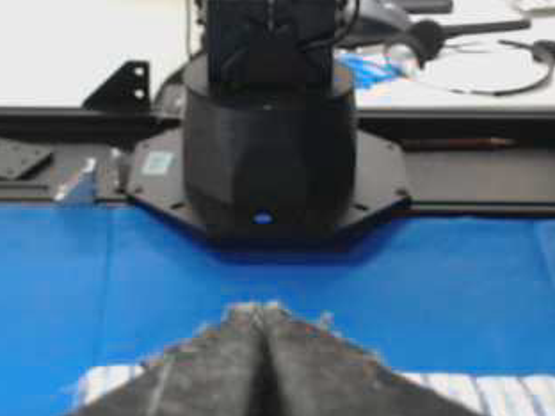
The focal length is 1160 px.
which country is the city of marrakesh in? morocco
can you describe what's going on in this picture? a bulky black machine base stands on a flat angular plate at the far side of a work surface covered in bright blue. the tips of a dark, worn gripper poke in from the bottom, over something white with stripes. behind the base there's a pale surface with some dark items and cables on it.
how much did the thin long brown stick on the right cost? can't tell from the photo
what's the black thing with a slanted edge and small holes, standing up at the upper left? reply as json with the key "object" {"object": "bracket"}
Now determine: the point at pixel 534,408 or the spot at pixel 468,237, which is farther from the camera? The more distant is the spot at pixel 468,237.
